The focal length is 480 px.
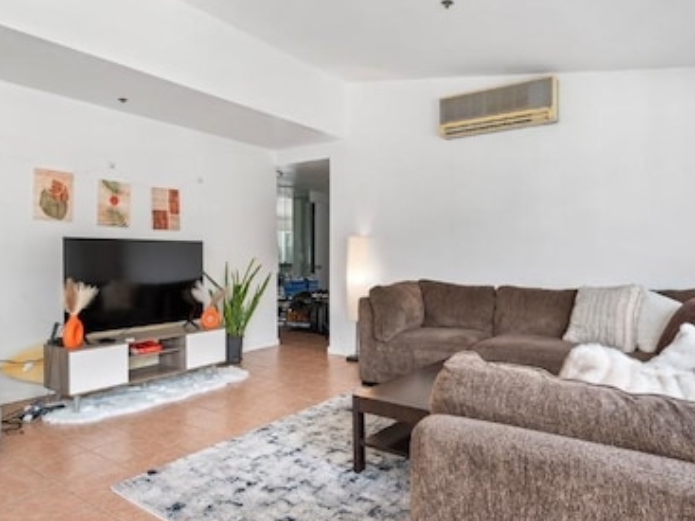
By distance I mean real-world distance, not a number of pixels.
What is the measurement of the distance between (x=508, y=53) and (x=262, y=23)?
199 cm

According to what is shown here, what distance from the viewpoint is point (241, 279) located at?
5545 mm

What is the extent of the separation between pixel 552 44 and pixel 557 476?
3.62 m

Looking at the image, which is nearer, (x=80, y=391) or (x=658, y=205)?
(x=80, y=391)

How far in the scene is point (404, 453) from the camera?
2.34 metres

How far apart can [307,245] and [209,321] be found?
5.41 m

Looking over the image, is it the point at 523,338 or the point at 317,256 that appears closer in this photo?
the point at 523,338

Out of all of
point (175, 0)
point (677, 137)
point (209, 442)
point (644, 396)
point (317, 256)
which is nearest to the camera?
point (644, 396)

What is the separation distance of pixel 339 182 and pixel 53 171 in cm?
289

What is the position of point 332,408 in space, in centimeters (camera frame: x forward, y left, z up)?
(350, 13, -109)

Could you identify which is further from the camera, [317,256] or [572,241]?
[317,256]

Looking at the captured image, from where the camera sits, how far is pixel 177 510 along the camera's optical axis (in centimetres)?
205

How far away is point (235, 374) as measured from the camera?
4365mm

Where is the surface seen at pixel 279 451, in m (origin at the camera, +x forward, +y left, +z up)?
(2.70, 0.40, -1.10)

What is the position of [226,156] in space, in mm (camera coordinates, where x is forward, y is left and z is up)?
(5345, 1393, 1165)

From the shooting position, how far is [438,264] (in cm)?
496

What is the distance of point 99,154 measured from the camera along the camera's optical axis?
4076 millimetres

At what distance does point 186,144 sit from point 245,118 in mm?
816

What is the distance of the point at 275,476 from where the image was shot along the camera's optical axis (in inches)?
94.6

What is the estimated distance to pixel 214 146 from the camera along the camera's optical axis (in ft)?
17.1

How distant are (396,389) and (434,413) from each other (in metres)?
1.38

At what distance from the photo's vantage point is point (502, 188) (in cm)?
467

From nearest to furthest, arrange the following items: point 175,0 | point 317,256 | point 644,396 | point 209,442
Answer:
point 644,396 → point 209,442 → point 175,0 → point 317,256
